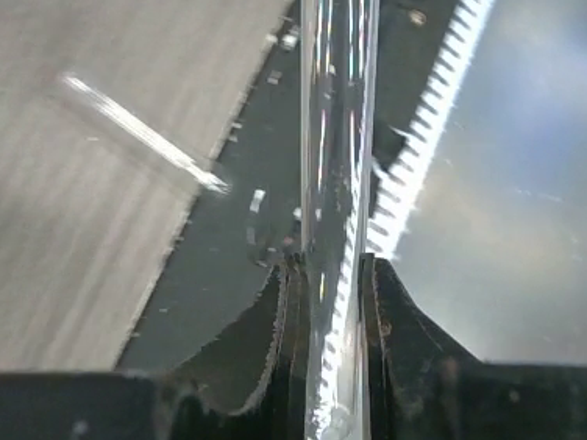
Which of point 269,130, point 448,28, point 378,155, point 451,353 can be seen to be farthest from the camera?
point 448,28

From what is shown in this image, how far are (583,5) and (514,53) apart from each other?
90mm

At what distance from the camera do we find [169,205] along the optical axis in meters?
0.321

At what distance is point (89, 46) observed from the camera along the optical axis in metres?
0.299

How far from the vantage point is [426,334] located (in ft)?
0.298

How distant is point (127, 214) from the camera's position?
31.2cm

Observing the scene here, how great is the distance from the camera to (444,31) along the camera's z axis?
0.394 meters

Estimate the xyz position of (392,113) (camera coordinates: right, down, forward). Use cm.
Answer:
(6.2, -6.7, 37.7)

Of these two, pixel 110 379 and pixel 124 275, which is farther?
pixel 124 275

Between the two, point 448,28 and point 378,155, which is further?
point 448,28

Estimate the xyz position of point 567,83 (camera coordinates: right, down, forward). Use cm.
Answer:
(21.1, -10.5, 45.0)

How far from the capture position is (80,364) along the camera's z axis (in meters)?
0.307

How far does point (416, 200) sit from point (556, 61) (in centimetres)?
17.1

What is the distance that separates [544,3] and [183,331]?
346 millimetres

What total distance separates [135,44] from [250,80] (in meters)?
0.063

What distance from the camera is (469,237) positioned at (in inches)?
16.20

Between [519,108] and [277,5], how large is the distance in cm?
19.8

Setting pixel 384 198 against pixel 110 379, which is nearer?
pixel 110 379

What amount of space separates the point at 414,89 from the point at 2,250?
24.9 centimetres

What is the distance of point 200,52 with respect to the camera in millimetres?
324

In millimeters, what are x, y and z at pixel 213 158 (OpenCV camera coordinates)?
(-42, -33, 330)

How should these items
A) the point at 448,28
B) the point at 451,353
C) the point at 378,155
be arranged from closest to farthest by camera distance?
the point at 451,353
the point at 378,155
the point at 448,28

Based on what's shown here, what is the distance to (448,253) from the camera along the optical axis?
1.327ft
